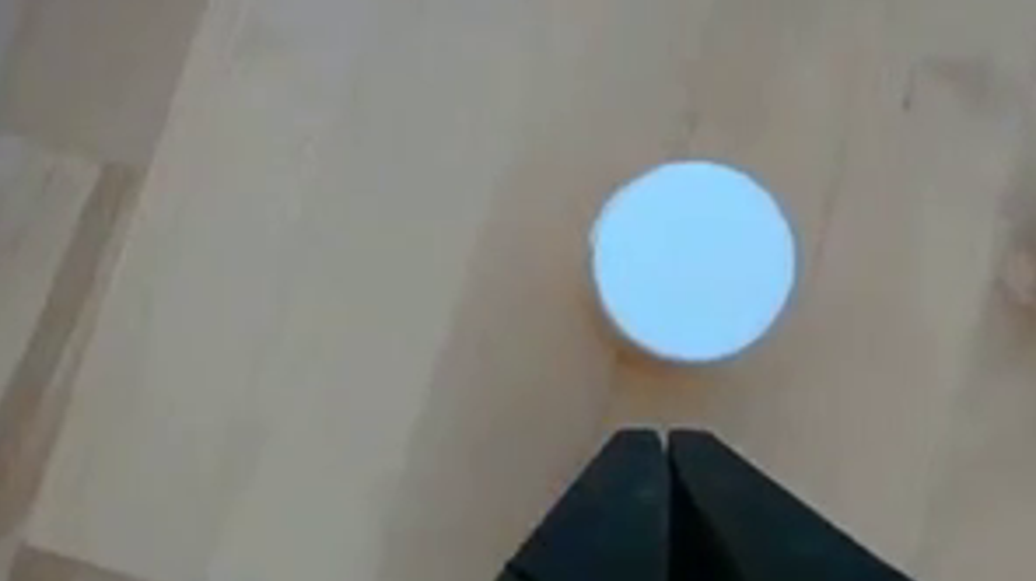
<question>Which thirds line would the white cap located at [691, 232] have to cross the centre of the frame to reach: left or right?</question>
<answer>left</answer>
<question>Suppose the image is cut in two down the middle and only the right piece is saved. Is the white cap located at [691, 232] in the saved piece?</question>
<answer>yes</answer>
